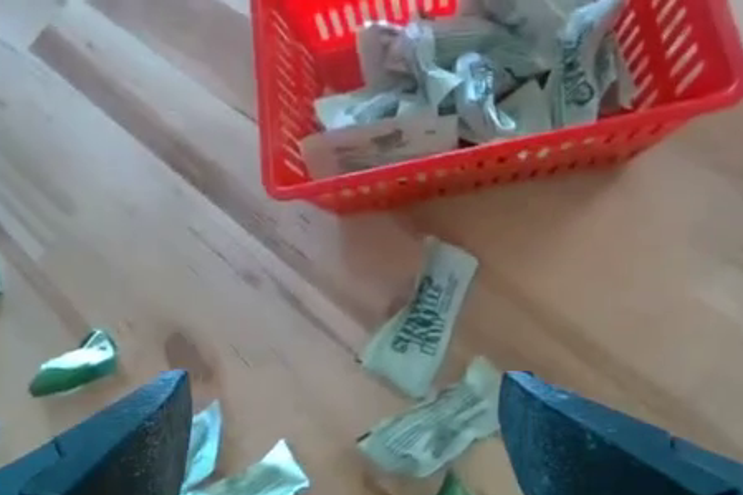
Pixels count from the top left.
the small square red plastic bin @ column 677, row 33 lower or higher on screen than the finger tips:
higher
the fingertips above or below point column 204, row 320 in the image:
below
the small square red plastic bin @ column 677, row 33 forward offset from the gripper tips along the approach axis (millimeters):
104
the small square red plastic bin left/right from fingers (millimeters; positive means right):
115
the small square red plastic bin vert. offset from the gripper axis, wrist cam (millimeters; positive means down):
-76
